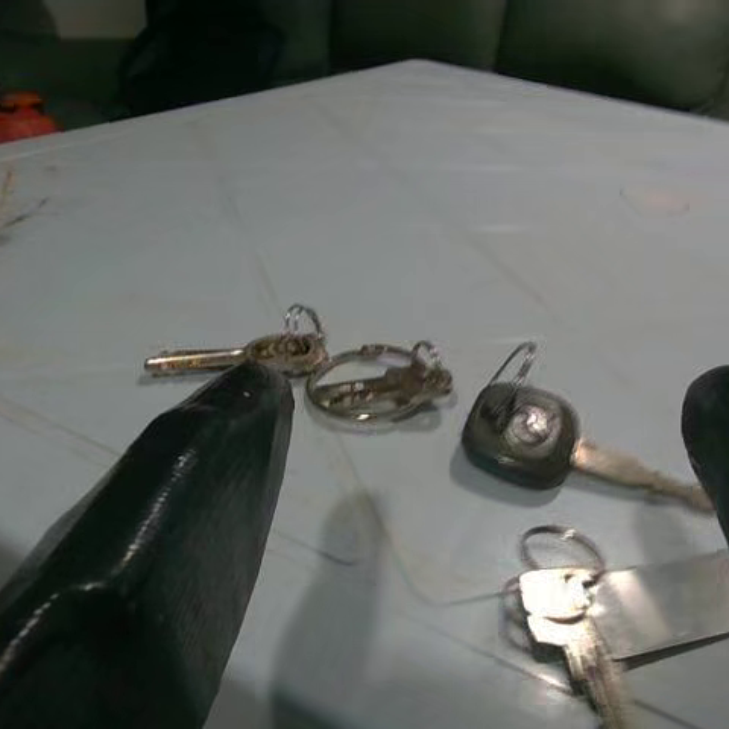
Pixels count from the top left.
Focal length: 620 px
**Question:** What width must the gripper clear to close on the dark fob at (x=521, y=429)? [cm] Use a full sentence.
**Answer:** The physical width of the dark fob at (x=521, y=429) comes out to 3.2 centimeters.

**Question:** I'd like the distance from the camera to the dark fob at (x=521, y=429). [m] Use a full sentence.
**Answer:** The depth of the dark fob at (x=521, y=429) is 0.183 meters.

